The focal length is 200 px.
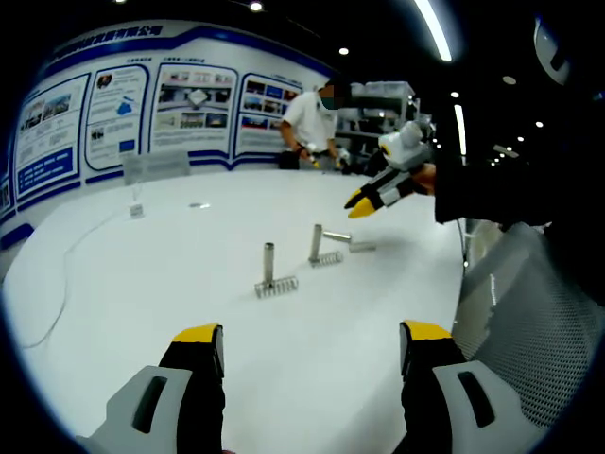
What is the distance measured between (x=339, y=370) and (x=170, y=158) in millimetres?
1233

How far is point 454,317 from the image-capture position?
0.20 m

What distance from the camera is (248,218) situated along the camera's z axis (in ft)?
1.45

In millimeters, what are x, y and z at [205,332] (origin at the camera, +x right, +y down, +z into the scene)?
(-55, 53, 87)

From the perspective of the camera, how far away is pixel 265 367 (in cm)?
13.9

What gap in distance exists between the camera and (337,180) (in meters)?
1.20

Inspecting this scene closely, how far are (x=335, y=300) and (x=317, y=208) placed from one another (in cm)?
37.5

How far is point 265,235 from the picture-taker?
1.207ft

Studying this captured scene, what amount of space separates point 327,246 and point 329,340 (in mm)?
203

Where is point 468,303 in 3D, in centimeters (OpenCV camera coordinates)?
(28.9, 12.7, 25.7)

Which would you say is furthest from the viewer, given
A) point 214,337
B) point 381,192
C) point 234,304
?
point 381,192

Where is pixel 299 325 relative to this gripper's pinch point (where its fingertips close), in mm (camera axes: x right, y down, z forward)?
(-12, 37, 74)

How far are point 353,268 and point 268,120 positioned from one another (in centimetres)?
256.8

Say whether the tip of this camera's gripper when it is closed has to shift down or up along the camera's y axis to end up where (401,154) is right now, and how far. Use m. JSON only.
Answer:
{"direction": "up", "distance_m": 0.186}

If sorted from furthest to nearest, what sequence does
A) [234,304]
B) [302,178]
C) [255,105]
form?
[255,105] → [302,178] → [234,304]

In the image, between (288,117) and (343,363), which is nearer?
(343,363)

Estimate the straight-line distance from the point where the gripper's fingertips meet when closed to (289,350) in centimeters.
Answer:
6.9

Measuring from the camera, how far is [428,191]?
1.023 ft

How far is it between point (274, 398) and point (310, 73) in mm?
3364

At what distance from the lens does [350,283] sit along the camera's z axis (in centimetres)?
26.7

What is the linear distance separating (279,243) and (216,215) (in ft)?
0.65

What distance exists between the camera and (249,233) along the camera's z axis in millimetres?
372

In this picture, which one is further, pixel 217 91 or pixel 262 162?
pixel 262 162

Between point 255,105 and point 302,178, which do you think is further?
point 255,105

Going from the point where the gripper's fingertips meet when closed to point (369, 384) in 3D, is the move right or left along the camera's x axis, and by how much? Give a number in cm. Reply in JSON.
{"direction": "right", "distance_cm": 4.9}

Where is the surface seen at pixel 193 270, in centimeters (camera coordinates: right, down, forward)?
(-15.8, 5.3, 24.1)

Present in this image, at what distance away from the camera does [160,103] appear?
4.183 ft
